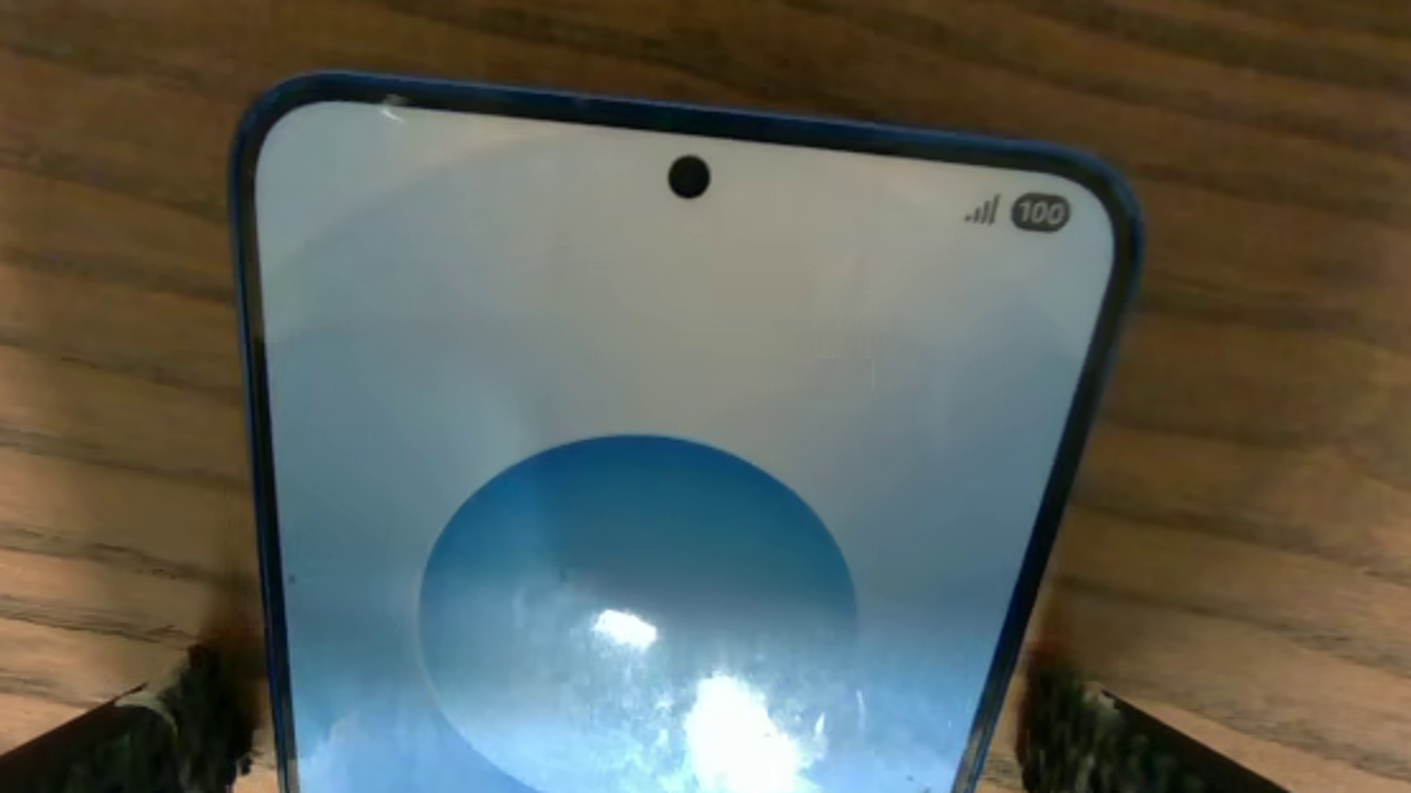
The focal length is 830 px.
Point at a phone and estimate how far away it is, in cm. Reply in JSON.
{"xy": [677, 349], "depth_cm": 7.6}
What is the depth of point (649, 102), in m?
0.072
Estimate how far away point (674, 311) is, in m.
0.075
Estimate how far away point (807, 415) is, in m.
0.078
